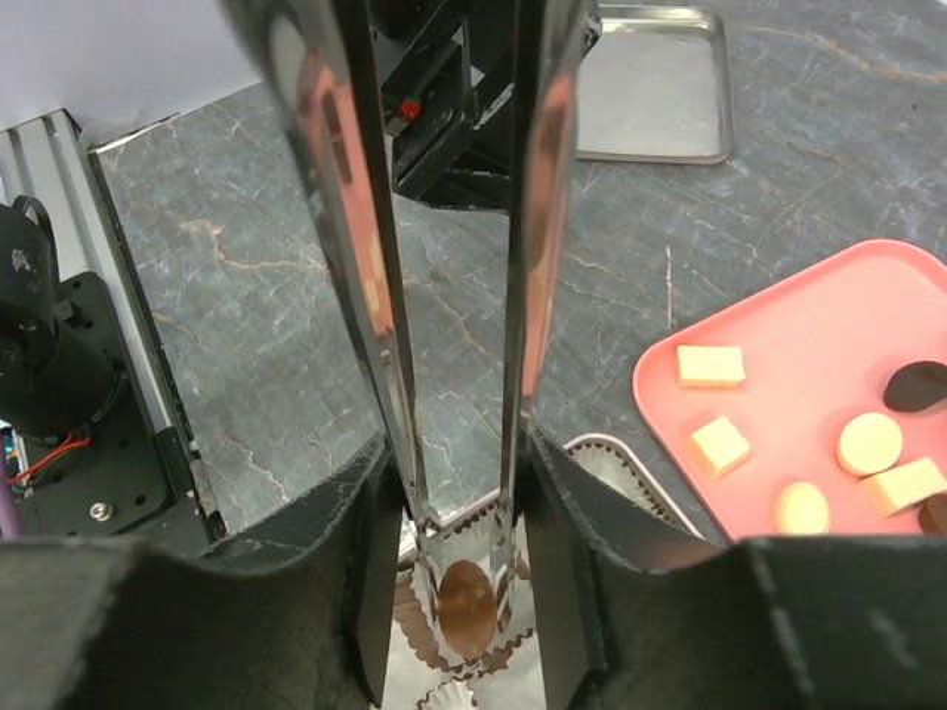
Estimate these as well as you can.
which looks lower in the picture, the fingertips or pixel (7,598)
In the picture, pixel (7,598) appears lower than the fingertips.
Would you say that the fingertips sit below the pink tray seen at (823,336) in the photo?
Yes.
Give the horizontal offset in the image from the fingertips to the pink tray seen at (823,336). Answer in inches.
About 8.6 in to the right.
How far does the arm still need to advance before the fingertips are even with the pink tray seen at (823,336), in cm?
15.5 cm from the fingertips.
